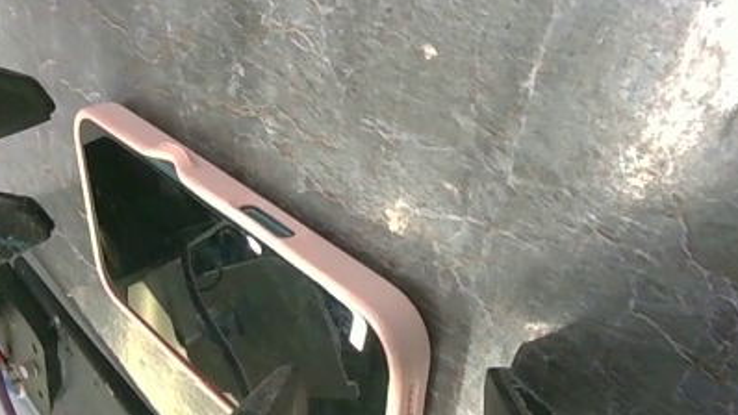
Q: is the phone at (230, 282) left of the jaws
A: Yes.
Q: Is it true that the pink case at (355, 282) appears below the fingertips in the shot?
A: No.
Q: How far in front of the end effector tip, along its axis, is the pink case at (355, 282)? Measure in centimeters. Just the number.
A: 2
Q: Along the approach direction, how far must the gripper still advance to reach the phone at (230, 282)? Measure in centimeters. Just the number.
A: 5
